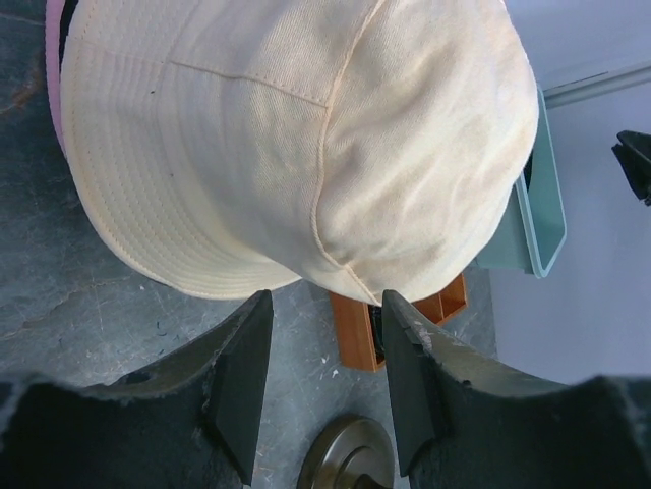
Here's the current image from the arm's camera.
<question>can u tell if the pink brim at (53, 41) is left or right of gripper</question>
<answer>left</answer>
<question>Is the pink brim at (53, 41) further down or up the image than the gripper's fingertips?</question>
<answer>up</answer>
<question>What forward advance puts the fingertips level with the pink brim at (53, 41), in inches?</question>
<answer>4.9 in</answer>
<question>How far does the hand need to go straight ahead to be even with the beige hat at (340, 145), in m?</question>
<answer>0.035 m</answer>
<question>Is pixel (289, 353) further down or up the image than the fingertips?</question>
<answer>down</answer>
